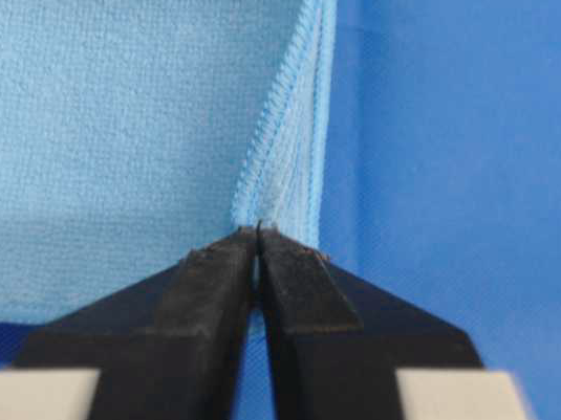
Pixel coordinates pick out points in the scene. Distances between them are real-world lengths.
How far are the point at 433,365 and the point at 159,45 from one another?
0.158 m

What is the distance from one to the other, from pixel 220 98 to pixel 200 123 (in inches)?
0.40

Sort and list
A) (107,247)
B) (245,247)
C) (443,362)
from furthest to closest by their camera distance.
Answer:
(107,247)
(245,247)
(443,362)

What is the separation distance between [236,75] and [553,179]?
0.112 meters

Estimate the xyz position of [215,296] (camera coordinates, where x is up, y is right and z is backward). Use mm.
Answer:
(-14, -11, -109)

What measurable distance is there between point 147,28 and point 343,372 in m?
0.158

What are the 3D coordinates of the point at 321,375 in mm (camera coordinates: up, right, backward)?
(-21, 5, -84)

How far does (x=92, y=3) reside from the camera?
0.687 ft

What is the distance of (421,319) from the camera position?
0.328 ft

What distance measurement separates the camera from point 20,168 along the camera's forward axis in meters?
0.201

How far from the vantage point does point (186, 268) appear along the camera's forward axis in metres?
0.124

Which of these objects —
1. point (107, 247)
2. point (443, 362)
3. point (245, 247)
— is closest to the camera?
point (443, 362)

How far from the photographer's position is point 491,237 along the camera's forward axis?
0.222 m

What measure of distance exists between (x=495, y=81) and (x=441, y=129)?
2.7 centimetres

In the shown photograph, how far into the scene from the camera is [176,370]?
84 mm

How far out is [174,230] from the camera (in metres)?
0.201

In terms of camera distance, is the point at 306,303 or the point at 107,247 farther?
the point at 107,247

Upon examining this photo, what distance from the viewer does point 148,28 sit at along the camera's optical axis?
0.212 meters

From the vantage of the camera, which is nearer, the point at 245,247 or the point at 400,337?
the point at 400,337

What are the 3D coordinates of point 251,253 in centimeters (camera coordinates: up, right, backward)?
(-1.0, -0.6, -14.6)

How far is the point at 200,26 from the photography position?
214 millimetres

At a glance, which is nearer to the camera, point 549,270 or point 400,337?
point 400,337
